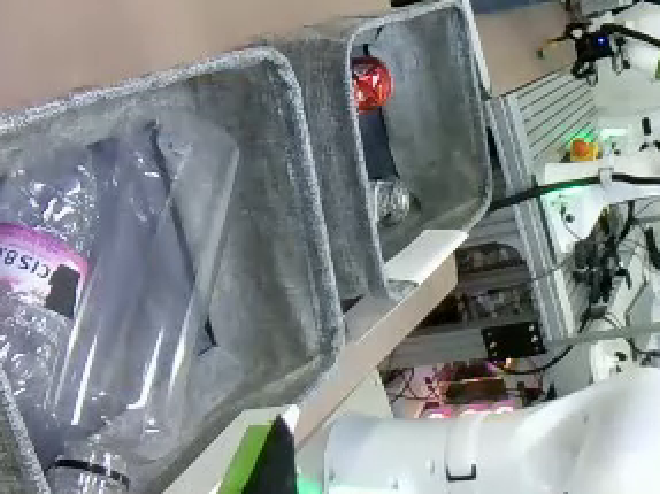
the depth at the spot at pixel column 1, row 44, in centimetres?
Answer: 46.9 cm
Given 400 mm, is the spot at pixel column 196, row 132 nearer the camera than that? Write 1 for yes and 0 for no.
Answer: 0
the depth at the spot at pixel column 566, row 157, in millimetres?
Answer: 2071 mm
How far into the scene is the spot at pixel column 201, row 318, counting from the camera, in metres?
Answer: 0.581 m
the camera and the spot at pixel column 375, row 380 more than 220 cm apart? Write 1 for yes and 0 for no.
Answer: 0
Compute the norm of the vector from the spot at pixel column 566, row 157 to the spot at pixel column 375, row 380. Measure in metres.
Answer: 1.244 m
